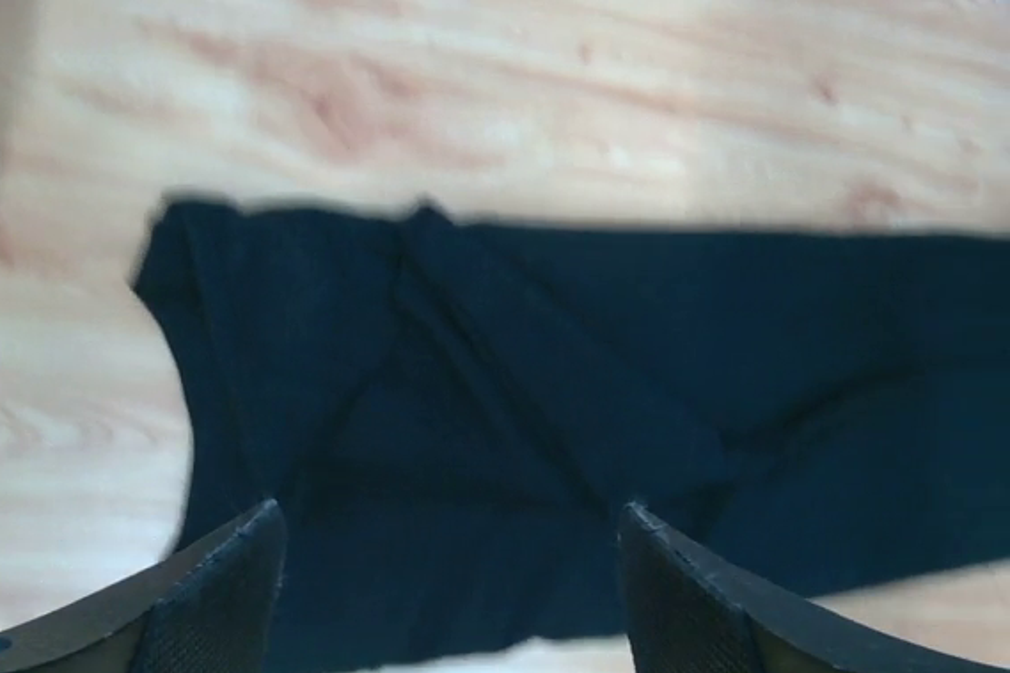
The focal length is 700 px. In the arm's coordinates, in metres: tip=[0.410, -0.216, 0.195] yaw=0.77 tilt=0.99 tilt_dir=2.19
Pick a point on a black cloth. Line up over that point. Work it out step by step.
Black cloth: at (451, 398)
Spot straight below the gripper: (371, 518)
Gap right in the picture ≈ 0.037 m
Gap up in the picture ≈ 0.056 m
Picture right, in the arm's axes = (cos(yaw), sin(yaw)) = (cos(0.77), sin(0.77)) = (0.718, 0.696)
Picture up, in the arm's axes = (-sin(yaw), cos(yaw)) = (-0.696, 0.718)
Move = gap right × picture right + gap up × picture up = 0.037 × (0.718, 0.696) + 0.056 × (-0.696, 0.718) = (-0.012, 0.066) m
New position = tip + move = (0.410, -0.216) + (-0.012, 0.066) = (0.398, -0.150) m
Length of the move = √((-0.012)² + 0.066²) = 0.067 m
Lined up already (within 0.02 m)? 0.067 ≥ 0.02, so no
